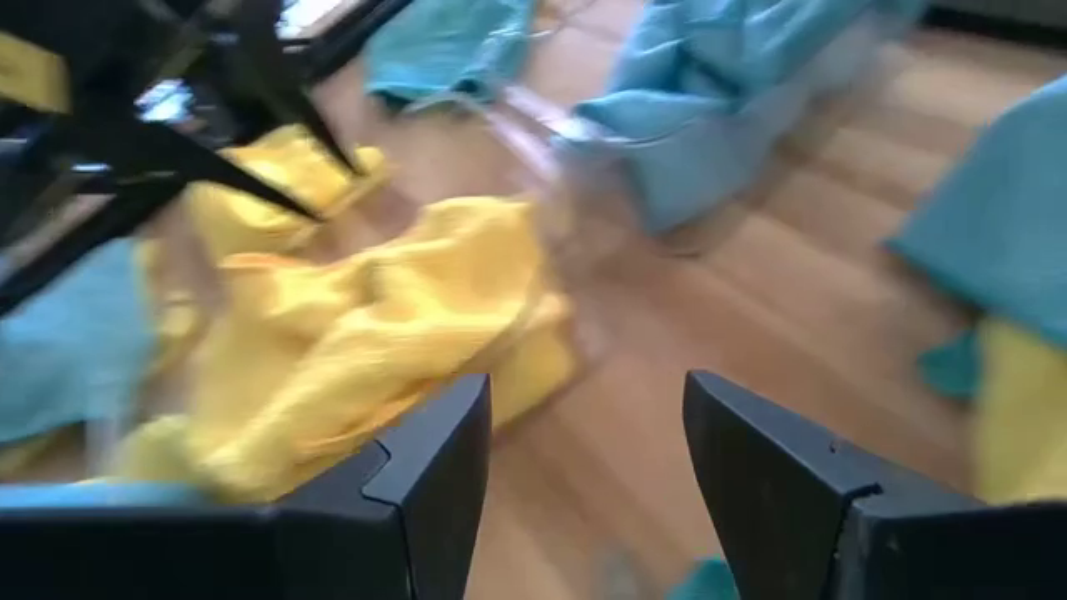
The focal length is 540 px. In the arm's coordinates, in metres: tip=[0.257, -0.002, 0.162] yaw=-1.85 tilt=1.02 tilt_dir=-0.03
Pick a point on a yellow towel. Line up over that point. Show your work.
Yellow towel: pixel (1021, 424)
Spot straight below the gripper: (713, 551)
Error right in the image ≈ 0.123 m
Error up in the image ≈ 0.031 m
Image right, in the arm's axes = (cos(yaw), sin(yaw)) = (cos(-1.85), sin(-1.85)) = (-0.276, -0.961)
Image up, in the arm's axes = (-sin(yaw), cos(yaw)) = (0.961, -0.276)
Move = error right × image right + error up × image up = 0.123 × (-0.276, -0.961) + 0.031 × (0.961, -0.276) = (-0.004, -0.127) m
New position = tip + move = (0.257, -0.002) + (-0.004, -0.127) = (0.253, -0.129) m
Distance to move = √((-0.004)² + (-0.127)²) = 0.127 m
Lined up already (within 0.02 m)? 0.127 ≥ 0.02, so no
